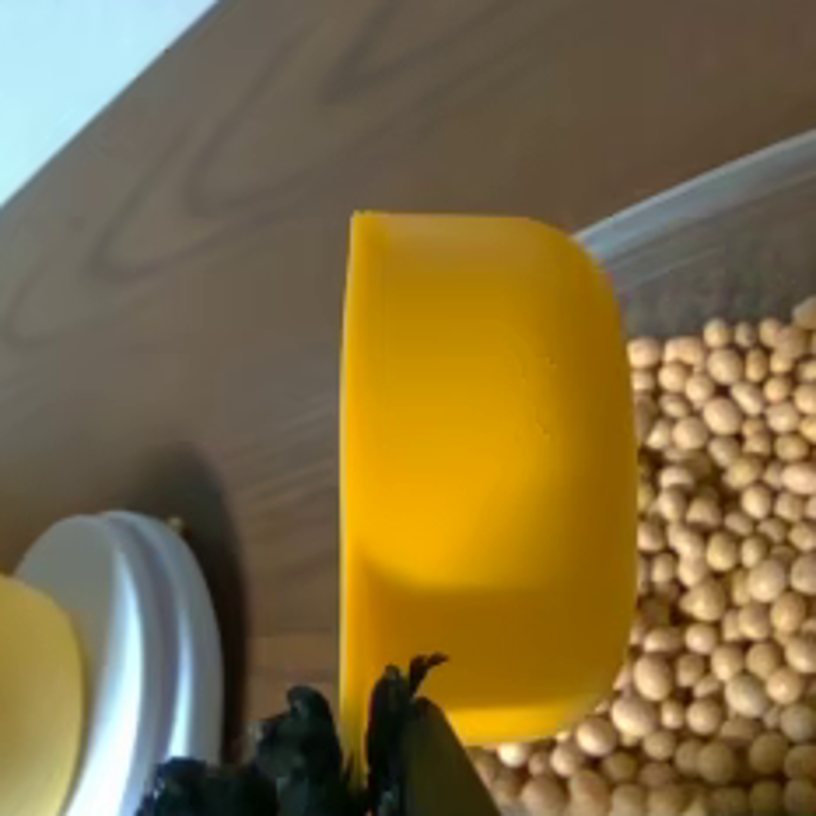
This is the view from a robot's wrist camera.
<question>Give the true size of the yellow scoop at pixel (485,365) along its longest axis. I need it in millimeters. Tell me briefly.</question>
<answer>Best guess, 55 millimetres.</answer>
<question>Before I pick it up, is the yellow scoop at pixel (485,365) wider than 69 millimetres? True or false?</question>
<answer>false</answer>
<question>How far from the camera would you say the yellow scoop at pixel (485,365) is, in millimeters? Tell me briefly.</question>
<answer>About 114 millimetres from the camera.</answer>
